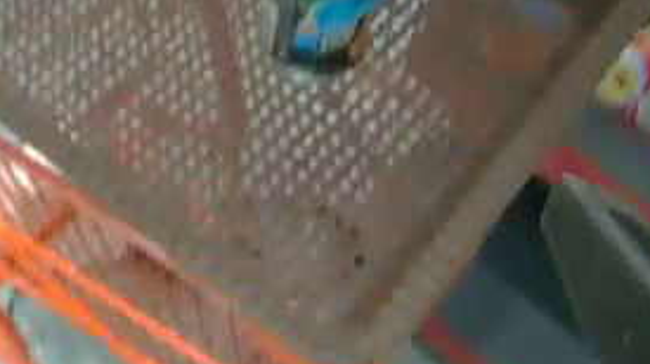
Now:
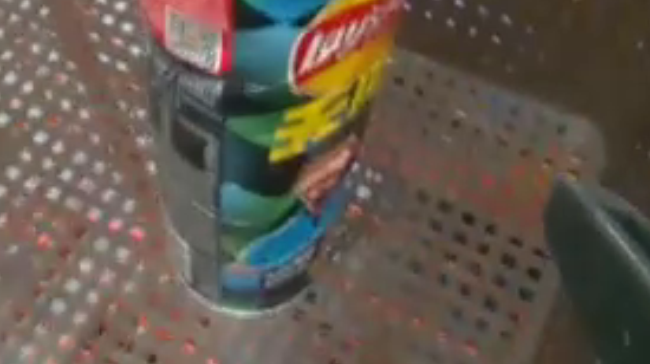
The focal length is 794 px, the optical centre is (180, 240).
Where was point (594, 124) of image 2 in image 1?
[565, 8]
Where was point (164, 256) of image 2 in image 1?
[249, 48]
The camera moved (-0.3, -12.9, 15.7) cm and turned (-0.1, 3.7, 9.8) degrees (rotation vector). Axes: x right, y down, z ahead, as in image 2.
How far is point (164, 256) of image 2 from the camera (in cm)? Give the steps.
Match in image 1: (249, 48)
Lens distortion: small
Corrected for the turn = (249, 48) rotated by (0.1, -3.7, -9.8) degrees = (164, 42)
Disparity in y = 42 - 256 = -214 px
Pixels from centre = 42 - 240 = -198 px
Depth = (focal length * move down - pixels from centre * move ahead) / disparity = (794 * (-12.9) - (-198) * 15.7) / (-214) = (-10242.6 - (-3108.6)) / (-214) = -7134 / (-214) = 33.3 cm
